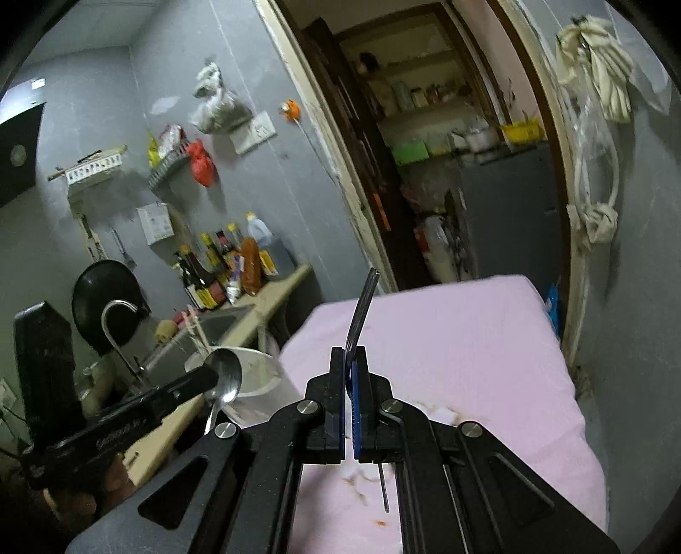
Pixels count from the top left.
Operator: Relative to the camera, is the point at x=450, y=287 nearer than the point at x=476, y=253? Answer yes or no.
Robot: Yes.
Operator: Please give distance of the point at x=450, y=287 from the point at x=451, y=362. Roughly is fine.
Robot: 19 centimeters.
Operator: Check: the point at x=367, y=210 nearer than 42 centimeters to camera? Answer yes or no.
Robot: No.
